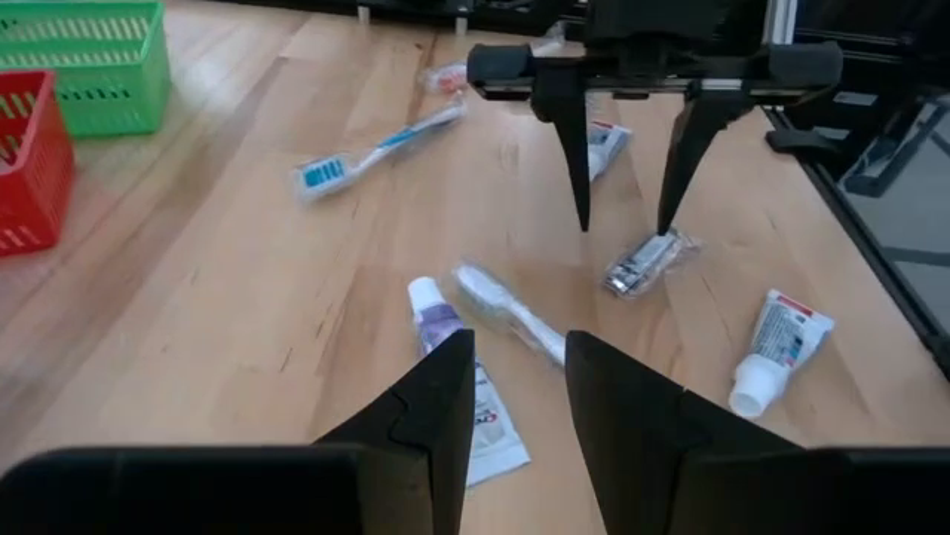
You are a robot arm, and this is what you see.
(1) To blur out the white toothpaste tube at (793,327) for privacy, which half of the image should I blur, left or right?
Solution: right
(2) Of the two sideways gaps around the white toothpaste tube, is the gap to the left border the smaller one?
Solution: no
